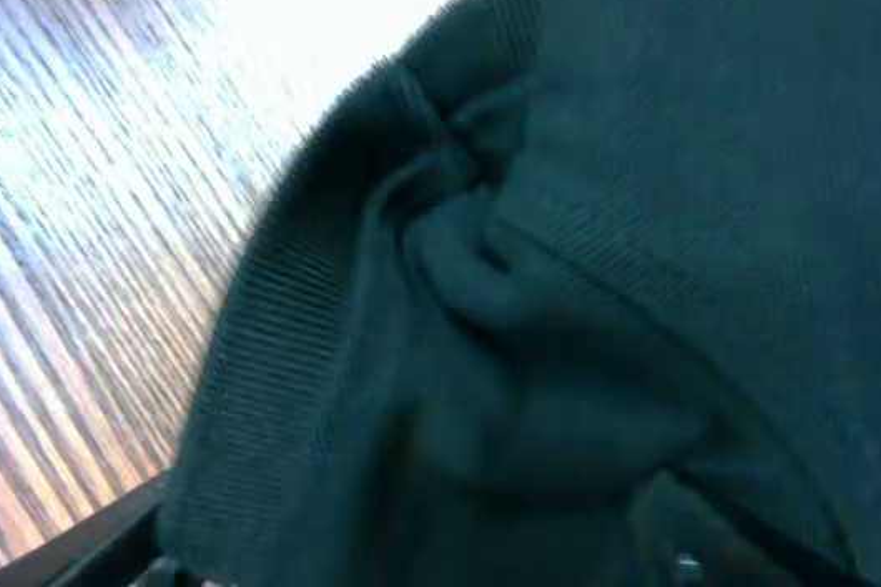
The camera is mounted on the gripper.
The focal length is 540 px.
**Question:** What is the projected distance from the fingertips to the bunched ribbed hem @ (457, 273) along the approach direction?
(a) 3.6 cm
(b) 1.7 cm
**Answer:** b

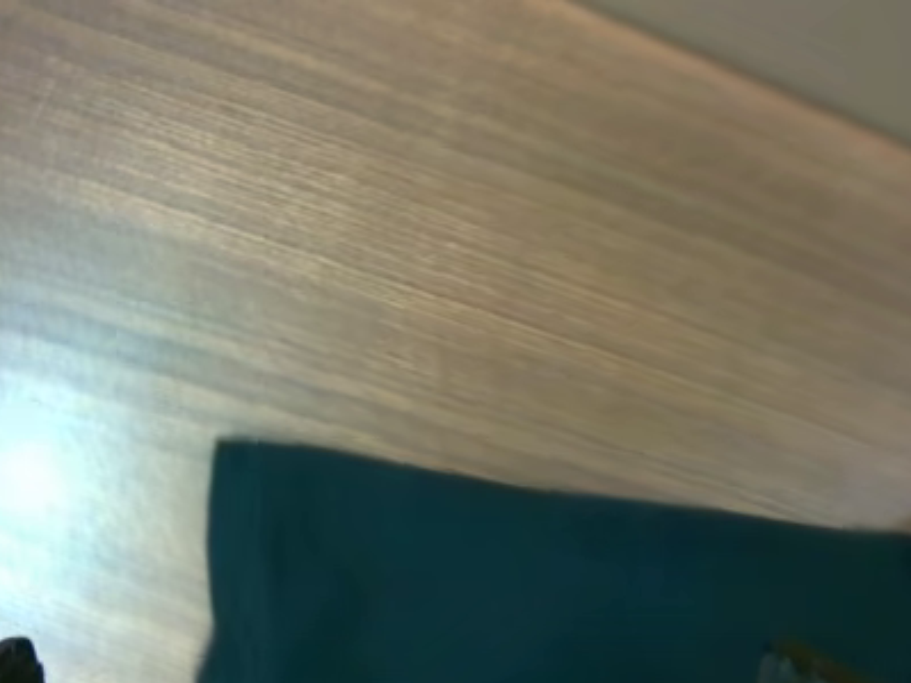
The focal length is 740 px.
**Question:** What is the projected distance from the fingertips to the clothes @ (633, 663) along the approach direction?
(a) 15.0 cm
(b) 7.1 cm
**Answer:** a

